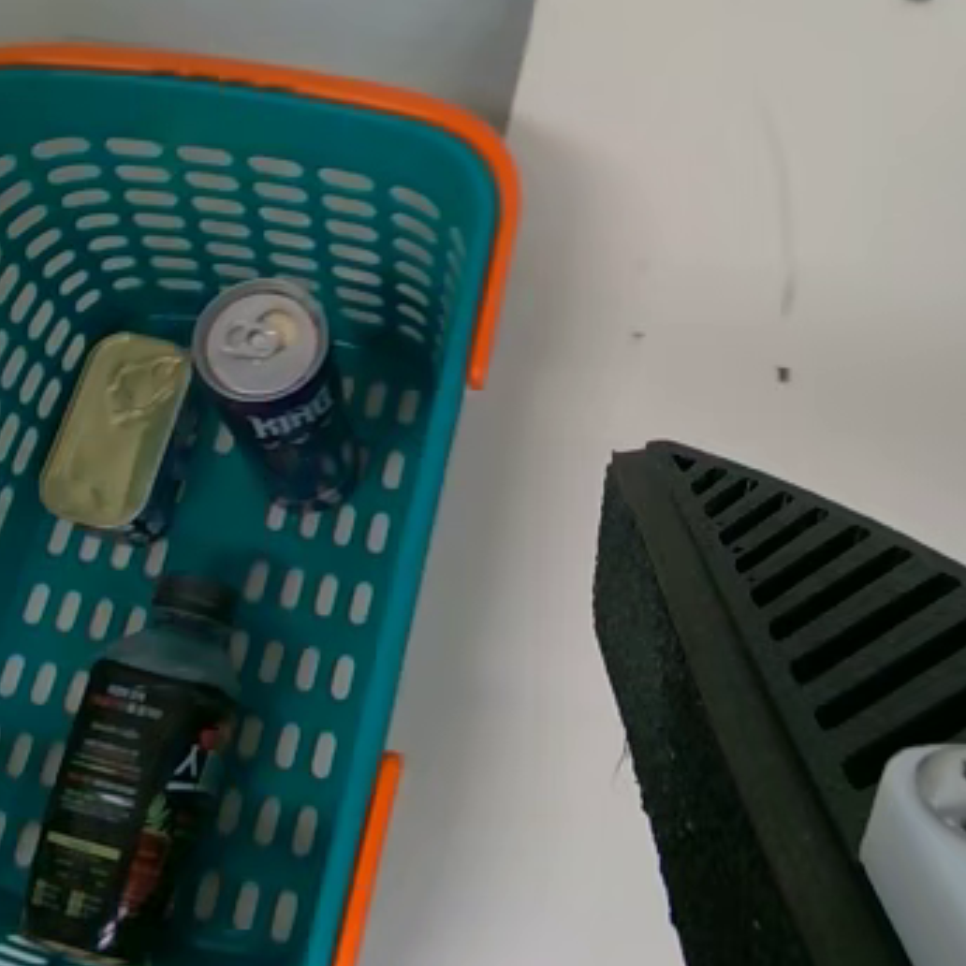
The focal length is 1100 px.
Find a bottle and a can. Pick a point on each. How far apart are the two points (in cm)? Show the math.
Bottle: pixel (139, 782), depth ≈ 45.6 cm
Can: pixel (262, 355), depth ≈ 43.7 cm
Offset across the image ≈ 18.6 cm
Depth offset = 45.6 - 43.7 = 1.9 cm
Distance = √(offset across the image² + depth offset²) = √(18.6² + 1.9²) = 18.7 cm
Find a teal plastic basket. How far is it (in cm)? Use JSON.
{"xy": [26, 206], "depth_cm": 52.3}
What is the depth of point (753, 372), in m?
0.430
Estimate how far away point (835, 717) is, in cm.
8.1
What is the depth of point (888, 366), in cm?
42.6
